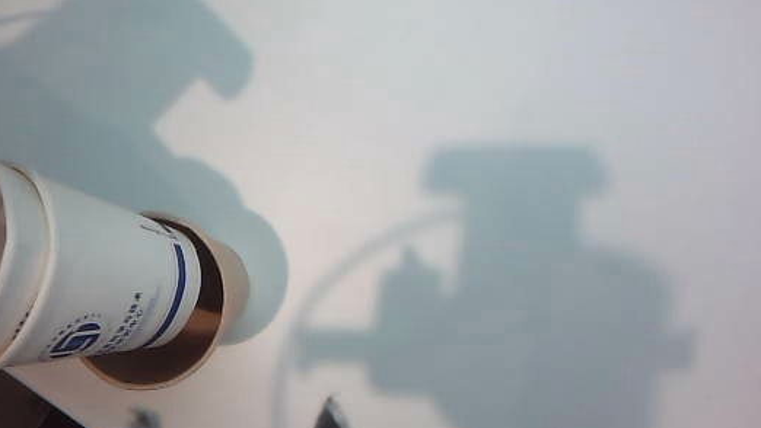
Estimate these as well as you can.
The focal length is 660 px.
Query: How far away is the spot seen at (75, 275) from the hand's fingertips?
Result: 130 mm.
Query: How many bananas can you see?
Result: None
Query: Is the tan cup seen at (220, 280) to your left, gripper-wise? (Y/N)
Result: Y.
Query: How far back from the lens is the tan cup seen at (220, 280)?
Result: 293 mm.
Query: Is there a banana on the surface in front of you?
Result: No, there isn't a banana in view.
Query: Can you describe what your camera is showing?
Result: White paper cups with blue printing sit partly inside a tan cup at the left, over a pale surface with large grey shadows cast across it.
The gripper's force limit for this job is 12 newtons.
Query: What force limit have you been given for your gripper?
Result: My gripper's force limit is 12 newtons.
